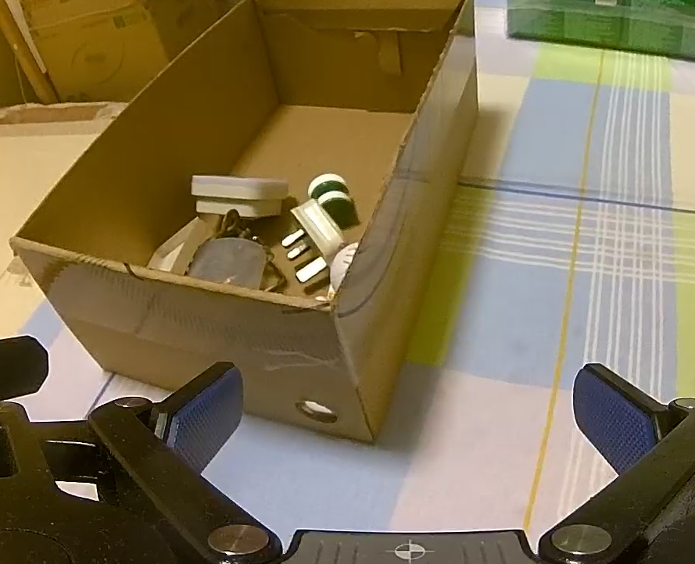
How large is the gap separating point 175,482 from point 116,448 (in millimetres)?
14

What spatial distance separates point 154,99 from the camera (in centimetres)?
41.2

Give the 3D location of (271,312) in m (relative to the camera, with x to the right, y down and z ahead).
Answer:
(-0.033, 0.013, 0.251)

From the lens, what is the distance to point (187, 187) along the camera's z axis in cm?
47.1

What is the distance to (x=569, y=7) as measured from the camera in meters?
0.543

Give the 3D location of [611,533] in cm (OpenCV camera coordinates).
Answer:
(2.9, 3.0, 5.8)

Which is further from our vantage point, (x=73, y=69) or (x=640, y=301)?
(x=73, y=69)

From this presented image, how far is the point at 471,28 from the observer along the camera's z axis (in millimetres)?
429

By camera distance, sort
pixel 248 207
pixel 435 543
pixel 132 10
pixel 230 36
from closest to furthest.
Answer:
pixel 435 543
pixel 248 207
pixel 230 36
pixel 132 10

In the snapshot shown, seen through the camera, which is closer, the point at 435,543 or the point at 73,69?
the point at 435,543

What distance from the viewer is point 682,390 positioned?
1.014ft

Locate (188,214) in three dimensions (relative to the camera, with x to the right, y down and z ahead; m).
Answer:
(-0.134, -0.054, 0.475)

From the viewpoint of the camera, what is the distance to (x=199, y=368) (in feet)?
1.066

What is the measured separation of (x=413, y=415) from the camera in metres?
0.340

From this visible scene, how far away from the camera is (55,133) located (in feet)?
4.063

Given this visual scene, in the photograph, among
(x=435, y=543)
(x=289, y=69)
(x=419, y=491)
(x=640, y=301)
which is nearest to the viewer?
(x=435, y=543)

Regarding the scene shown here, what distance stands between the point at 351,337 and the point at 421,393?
0.108 m

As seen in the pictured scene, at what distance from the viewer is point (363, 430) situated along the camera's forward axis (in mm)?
316

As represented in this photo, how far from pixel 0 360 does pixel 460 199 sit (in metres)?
0.368

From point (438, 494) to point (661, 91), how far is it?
45.1 centimetres

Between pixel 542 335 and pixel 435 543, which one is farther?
pixel 542 335

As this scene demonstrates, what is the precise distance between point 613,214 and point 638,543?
15.91 inches

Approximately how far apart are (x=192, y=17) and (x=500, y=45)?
93.4 centimetres
